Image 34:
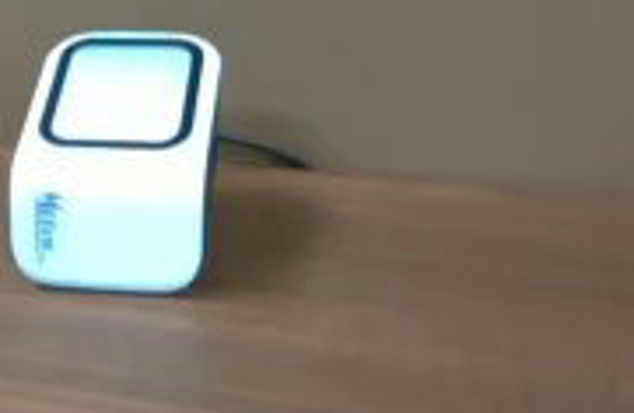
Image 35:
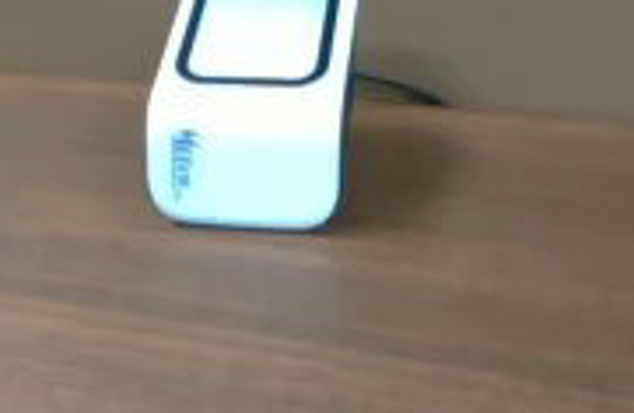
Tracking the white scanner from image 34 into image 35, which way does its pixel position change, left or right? Right
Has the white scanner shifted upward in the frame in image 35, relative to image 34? Yes
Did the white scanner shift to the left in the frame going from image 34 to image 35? No
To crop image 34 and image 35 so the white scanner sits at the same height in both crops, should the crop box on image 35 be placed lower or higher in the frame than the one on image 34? Higher
